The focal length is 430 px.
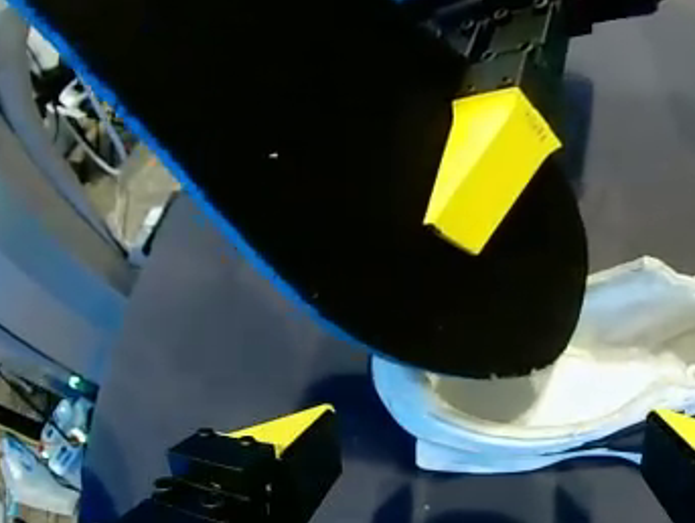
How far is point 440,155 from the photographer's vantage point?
0.10 metres

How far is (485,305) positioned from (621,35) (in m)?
0.52

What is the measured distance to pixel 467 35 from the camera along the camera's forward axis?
0.12 metres

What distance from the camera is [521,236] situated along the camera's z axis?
0.12m

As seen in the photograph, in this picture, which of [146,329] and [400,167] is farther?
[146,329]

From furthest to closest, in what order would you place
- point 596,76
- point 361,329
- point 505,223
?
point 596,76 > point 505,223 > point 361,329

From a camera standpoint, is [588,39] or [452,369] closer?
[452,369]

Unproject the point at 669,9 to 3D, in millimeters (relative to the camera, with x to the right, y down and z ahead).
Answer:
(455, -406, 431)

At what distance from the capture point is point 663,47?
37.9cm

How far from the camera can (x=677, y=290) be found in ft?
0.47

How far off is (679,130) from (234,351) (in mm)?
447

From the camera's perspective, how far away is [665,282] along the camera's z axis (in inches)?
5.67

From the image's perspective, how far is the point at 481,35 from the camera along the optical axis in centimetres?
11.8

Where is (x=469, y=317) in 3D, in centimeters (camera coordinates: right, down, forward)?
(3.1, 1.4, 10.5)

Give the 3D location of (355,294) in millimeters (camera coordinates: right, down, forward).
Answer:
(2, 7, 85)

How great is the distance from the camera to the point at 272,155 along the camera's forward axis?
7.5cm

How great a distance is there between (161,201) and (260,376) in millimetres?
1651

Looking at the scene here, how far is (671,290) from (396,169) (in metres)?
0.14

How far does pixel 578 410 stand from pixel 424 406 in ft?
0.36

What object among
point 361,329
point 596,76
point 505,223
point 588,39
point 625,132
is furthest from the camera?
point 588,39

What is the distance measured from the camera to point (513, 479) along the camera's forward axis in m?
0.21

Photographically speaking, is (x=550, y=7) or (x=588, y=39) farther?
(x=588, y=39)

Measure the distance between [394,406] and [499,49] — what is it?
0.15 metres
